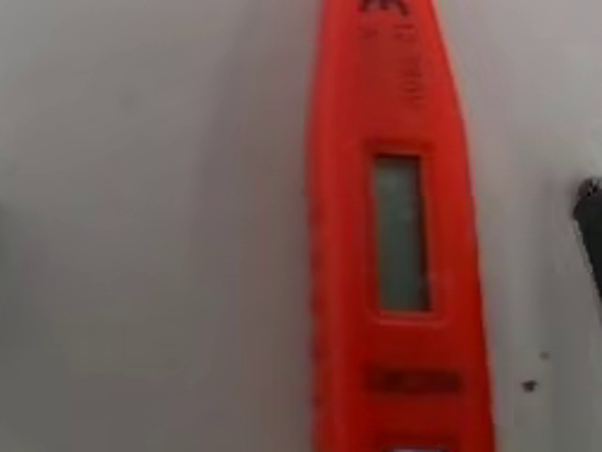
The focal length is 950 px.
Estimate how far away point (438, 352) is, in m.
0.092
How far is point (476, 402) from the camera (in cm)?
9.0
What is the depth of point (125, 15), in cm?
10.9
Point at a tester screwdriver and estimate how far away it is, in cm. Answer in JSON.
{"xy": [397, 254], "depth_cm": 9.6}
